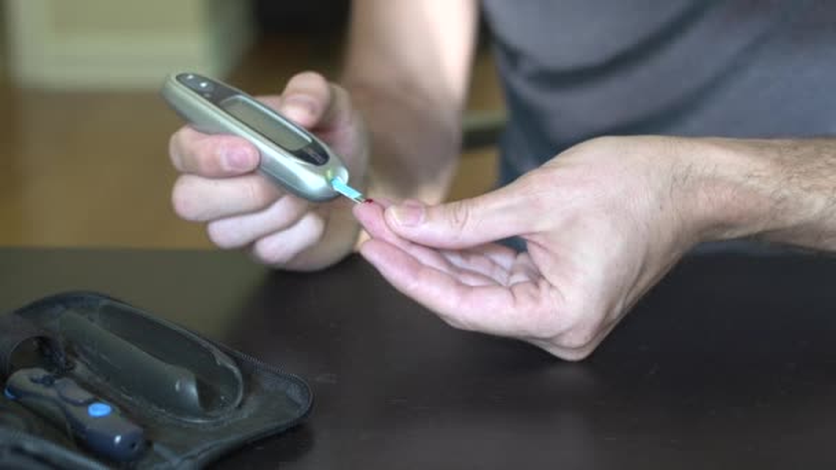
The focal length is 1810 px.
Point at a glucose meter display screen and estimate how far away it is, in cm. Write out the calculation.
Pixel: (264, 124)
Edges: (223, 101), (304, 146)
Size in pixels = sqrt((304 - 223)^2 + (146 - 101)^2) = 93 px
Physical size ≈ 4.3 cm
Distance = focal length * physical size / size in pixels = 1810 * 4.3 / 93 = 83.7 cm
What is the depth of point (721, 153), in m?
0.81
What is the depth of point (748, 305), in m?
0.82
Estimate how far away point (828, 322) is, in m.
0.81
